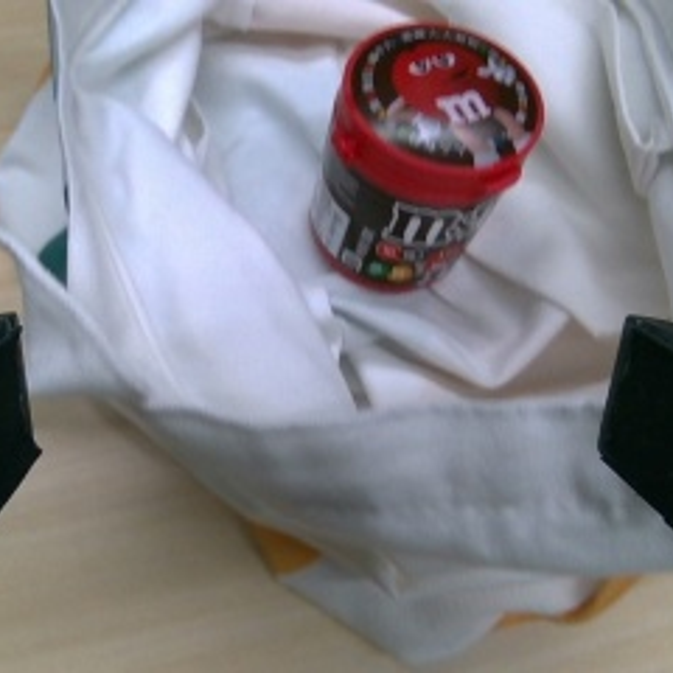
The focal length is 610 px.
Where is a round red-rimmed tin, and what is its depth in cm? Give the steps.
Position in the image: (438, 105)
Edges: (334, 118), (498, 195)
Span in the image = √((498 - 334)² + (195 - 118)²) = 181 px
Actual span ≈ 5.6 cm
Depth = focal length × actual span / span in the image = 610 × 5.6 / 181 = 18.9 cm
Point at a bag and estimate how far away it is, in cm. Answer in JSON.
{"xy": [382, 416], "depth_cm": 12.7}
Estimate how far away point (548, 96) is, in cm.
24.8
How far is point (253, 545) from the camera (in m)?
0.211
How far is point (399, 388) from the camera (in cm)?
20.5
